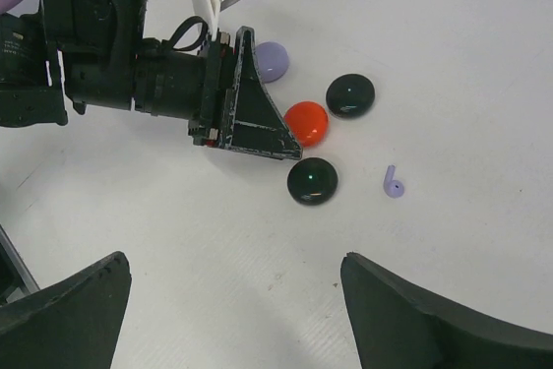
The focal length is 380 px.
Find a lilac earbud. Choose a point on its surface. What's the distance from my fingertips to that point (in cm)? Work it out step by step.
Where the fingertips would meet: at (235, 260), depth ≈ 14.9 cm
Lilac earbud: at (394, 188), depth ≈ 35.1 cm
Ahead = object depth - fingertip depth = 35.1 - 14.9 = 20.2 cm
Right of the fingertips ≈ 14.4 cm
Down from the fingertips ≈ -4.2 cm
Total distance = √(ahead² + right² + down²) = √(20.2² + 14.4² + (-4.2)²) = 25.2 cm
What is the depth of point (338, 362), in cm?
32.5
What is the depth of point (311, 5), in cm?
46.8
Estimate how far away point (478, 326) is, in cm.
7.8
